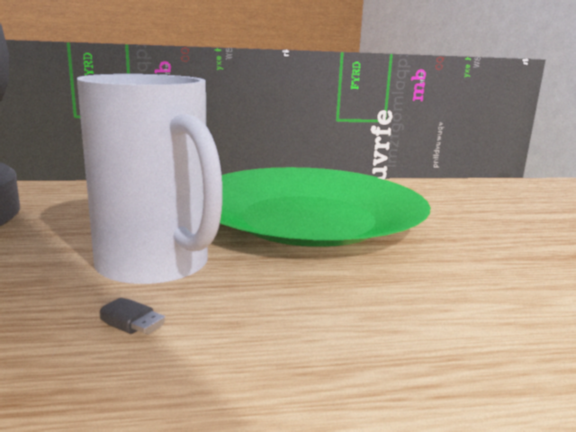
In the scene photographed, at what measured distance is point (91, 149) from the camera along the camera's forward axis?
28.6 cm

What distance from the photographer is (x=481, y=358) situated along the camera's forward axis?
24.4 centimetres

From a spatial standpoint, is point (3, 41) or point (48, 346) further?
point (3, 41)

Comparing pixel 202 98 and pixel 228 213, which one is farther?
pixel 228 213

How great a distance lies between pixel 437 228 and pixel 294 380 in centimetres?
23.0

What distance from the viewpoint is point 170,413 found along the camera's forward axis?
0.200m

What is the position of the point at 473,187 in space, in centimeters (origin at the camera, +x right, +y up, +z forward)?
(19.1, 2.9, 53.3)

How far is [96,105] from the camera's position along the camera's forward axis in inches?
10.76

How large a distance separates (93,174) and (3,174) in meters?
0.138

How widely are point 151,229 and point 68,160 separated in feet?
1.536

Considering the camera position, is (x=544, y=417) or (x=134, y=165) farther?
(x=134, y=165)

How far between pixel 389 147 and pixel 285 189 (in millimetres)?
342

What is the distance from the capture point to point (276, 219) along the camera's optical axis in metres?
0.406

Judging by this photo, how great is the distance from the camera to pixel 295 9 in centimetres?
370.3

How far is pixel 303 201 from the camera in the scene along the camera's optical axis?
453 mm

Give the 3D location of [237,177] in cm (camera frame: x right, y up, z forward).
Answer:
(-4.5, 3.4, 46.5)

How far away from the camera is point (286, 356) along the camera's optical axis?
23.9 cm
